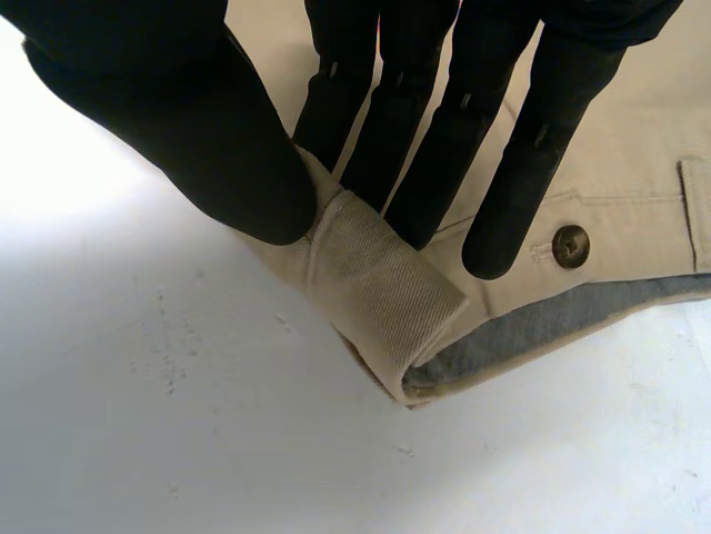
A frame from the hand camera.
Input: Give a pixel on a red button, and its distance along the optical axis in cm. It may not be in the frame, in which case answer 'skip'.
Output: skip
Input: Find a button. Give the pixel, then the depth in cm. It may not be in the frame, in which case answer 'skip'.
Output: (x=570, y=244), 19.5 centimetres
